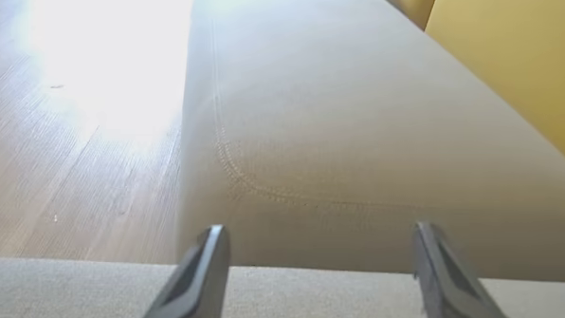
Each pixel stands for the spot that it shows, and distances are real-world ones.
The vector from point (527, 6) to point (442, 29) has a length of 36.8 centimetres.
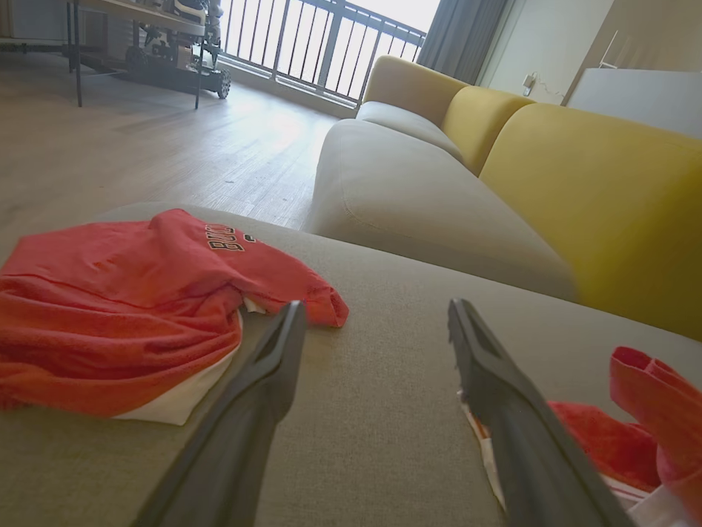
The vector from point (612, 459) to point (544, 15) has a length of 271.2 centimetres.
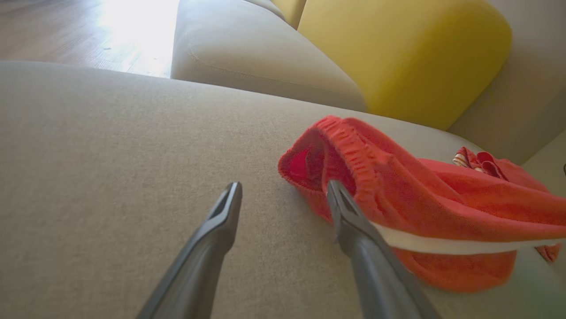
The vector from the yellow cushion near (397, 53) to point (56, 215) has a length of 80.1 centimetres.
